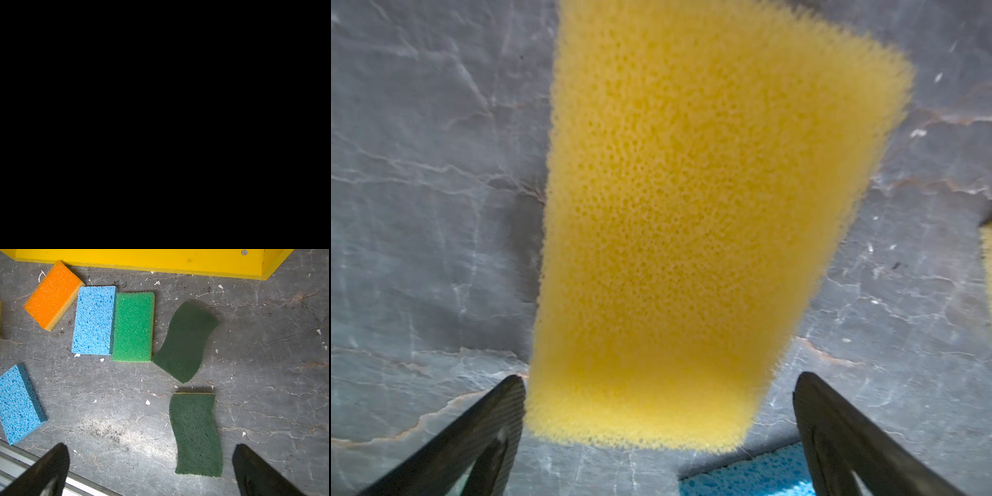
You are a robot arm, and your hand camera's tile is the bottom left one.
the orange sponge at (54, 295) max extent (cm): 11.3
the orange sponge at (54, 295) grasp width (cm): 7.6
the orange sponge at (54, 295) observed depth (cm): 33.1
